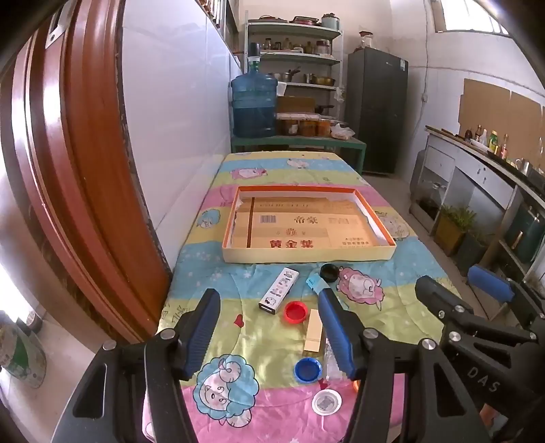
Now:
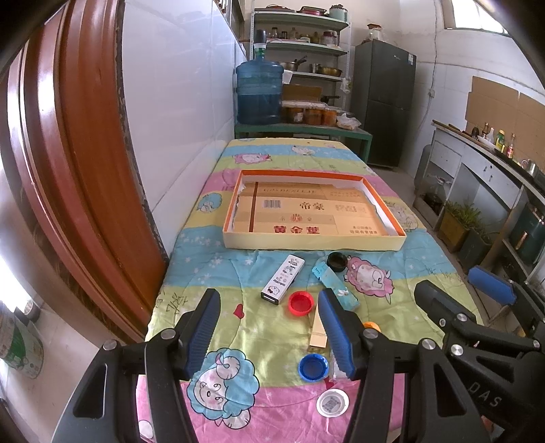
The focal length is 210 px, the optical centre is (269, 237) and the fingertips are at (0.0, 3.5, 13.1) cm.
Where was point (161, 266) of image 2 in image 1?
[165, 281]
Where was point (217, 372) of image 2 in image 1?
[220, 376]
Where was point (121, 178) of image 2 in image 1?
[127, 200]
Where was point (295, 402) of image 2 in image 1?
[292, 402]
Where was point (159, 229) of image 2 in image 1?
[163, 245]
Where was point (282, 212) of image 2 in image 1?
[278, 227]
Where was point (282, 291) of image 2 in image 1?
[278, 301]
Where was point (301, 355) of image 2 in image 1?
[297, 359]
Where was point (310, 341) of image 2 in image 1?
[304, 347]
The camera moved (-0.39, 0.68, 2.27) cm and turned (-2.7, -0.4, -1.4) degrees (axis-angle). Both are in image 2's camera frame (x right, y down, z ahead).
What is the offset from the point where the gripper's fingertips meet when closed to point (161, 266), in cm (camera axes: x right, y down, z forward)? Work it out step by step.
Match in image 1: (165, 281)
Lens distortion: too large to triangulate
Depth by eye ≈ 28.3 cm
Right of the camera ≈ -16.2 cm
Down from the camera ≈ 4.4 cm
From the fingertips = (right, down, depth) - fingertips = (-16.2, 4.4, 28.3) - (0.0, 3.5, 13.1) = (-16.2, 0.9, 15.2) cm
If I closed now, would that point be between the fingertips? no
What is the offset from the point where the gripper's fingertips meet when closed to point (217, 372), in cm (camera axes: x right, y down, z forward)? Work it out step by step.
Match in image 1: (220, 376)
Lens distortion: too large to triangulate
Depth by eye ≈ 17.7 cm
Right of the camera ≈ -5.3 cm
Down from the camera ≈ 13.8 cm
From the fingertips = (right, down, depth) - fingertips = (-5.3, 13.8, 17.7) - (0.0, 3.5, 13.1) = (-5.3, 10.3, 4.6) cm
If I closed now, would that point be between the fingertips? no
